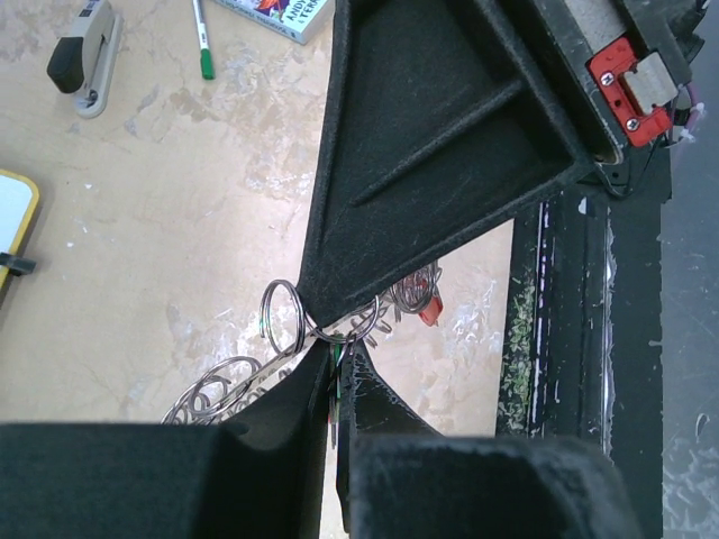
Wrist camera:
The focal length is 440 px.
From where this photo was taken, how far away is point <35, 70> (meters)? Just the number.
0.555
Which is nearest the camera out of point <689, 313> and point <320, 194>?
point <320, 194>
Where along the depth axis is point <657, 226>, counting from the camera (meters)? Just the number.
0.435
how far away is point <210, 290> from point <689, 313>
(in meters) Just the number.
0.469
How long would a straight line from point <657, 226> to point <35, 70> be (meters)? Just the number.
0.758
